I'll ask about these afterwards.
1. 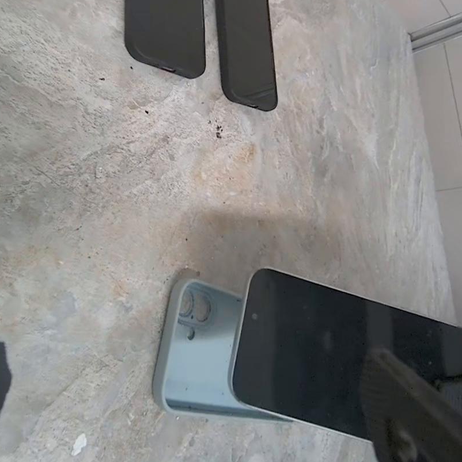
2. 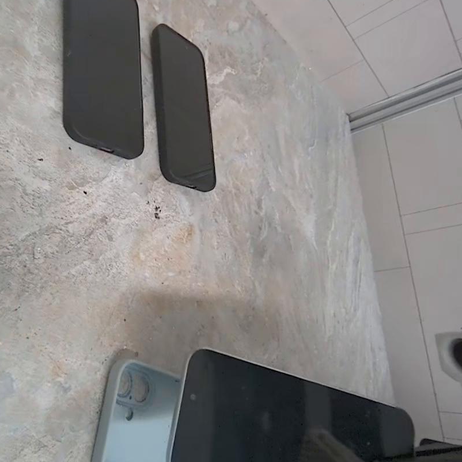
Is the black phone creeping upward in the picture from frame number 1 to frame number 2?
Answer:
No
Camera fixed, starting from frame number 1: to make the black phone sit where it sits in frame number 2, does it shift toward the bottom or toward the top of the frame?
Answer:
Toward the bottom
